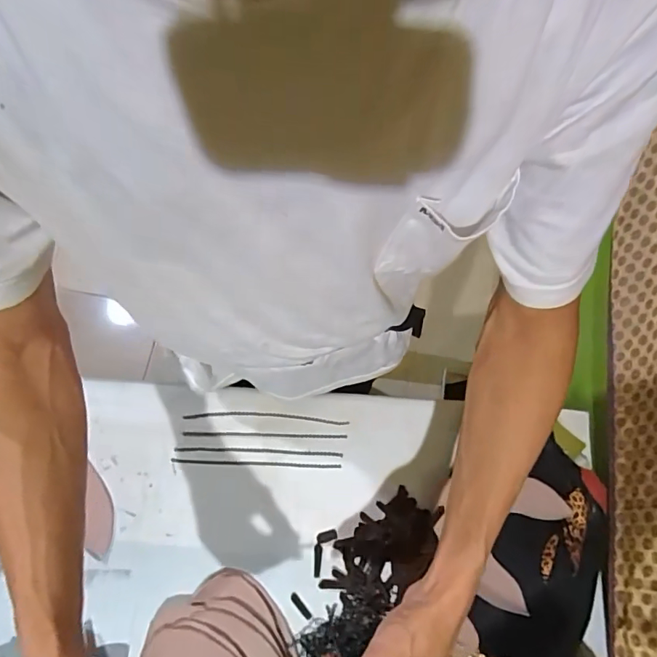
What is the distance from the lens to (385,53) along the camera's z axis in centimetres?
19.0

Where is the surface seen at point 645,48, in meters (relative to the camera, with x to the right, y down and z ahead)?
(0.146, -0.129, 0.217)

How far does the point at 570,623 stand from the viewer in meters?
0.587

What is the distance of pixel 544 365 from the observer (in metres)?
0.363

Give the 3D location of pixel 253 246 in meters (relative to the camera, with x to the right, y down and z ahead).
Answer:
(-0.048, -0.052, 0.299)

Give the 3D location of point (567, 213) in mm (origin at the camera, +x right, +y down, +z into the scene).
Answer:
(144, -69, 284)

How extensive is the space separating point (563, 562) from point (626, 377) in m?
0.329

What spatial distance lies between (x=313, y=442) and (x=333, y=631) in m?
0.240

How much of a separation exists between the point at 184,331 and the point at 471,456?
0.273 meters

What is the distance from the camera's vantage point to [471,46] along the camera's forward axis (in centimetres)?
19.9

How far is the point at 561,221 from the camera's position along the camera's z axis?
289mm

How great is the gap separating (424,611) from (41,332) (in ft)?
1.207

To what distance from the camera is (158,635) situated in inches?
23.51

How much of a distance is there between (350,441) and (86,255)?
1.509 ft

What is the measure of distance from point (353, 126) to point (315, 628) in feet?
2.063

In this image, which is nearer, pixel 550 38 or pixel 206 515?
pixel 550 38

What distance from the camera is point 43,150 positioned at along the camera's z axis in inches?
9.39

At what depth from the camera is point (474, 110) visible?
227mm

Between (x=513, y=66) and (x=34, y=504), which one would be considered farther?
(x=34, y=504)

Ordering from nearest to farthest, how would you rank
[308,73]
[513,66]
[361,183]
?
1. [308,73]
2. [513,66]
3. [361,183]

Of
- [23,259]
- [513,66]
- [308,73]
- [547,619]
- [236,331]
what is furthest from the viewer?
[547,619]

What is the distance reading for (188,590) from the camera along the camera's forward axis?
0.622m

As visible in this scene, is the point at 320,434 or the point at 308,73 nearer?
the point at 308,73
